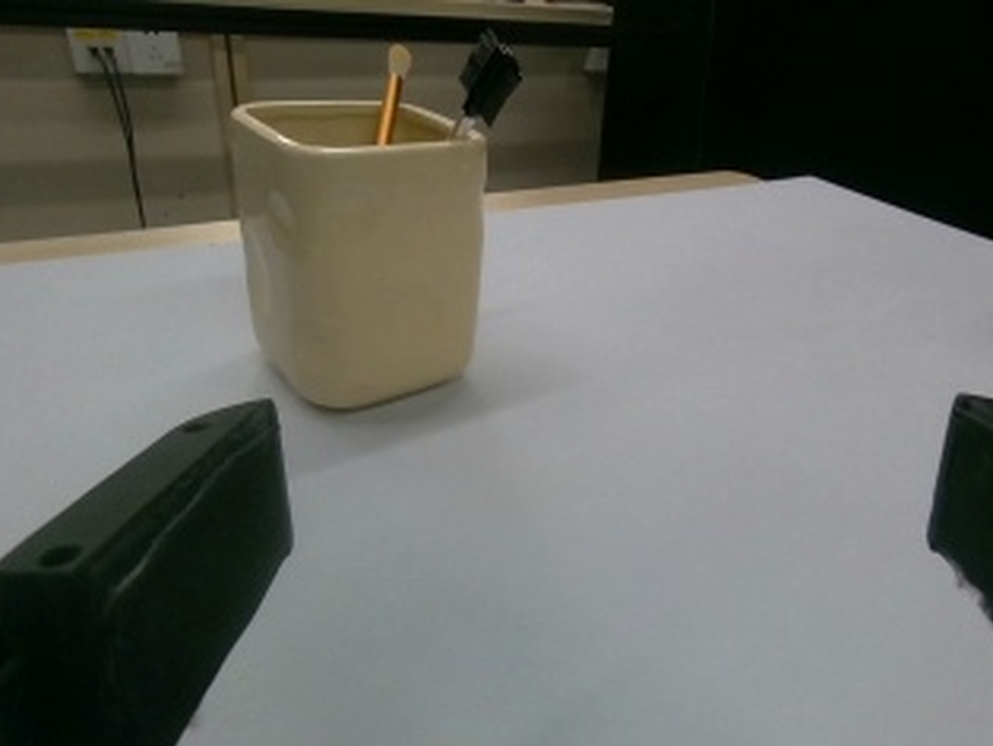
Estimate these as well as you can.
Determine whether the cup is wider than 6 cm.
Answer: Yes.
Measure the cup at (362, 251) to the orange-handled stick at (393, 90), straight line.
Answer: Close to 9.9 cm.
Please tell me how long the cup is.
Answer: Looks like 13.7 cm.
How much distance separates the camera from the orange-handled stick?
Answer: Roughly 30.5 cm.
